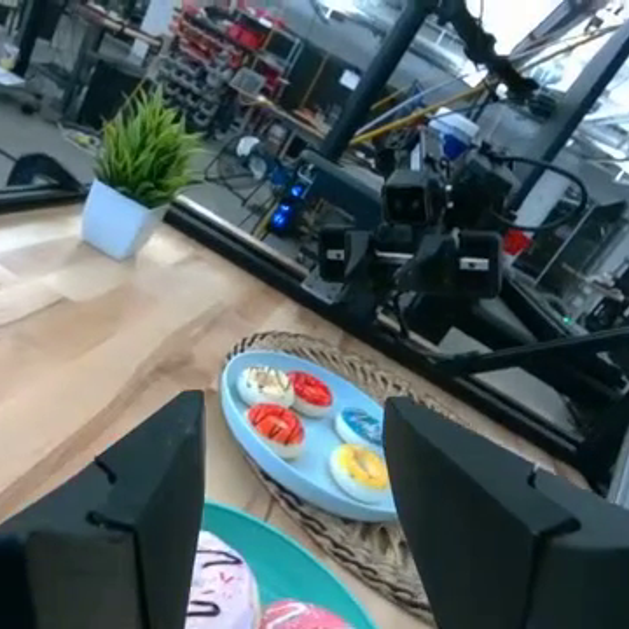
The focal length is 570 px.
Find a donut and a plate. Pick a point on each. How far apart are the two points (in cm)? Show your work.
Donut: at (275, 421), depth: about 39.7 cm
Plate: at (303, 474), depth: about 35.3 cm
Difference in the image plane: about 3.0 cm
Depth difference = 39.7 - 35.3 = 4.4 cm
Distance = sqrt(difference in the image plane^2 + depth difference^2) = sqrt(3.0^2 + 4.4^2) = 5.3 cm
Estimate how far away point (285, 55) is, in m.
3.42
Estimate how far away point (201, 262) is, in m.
0.59
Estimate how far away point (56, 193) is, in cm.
57.5
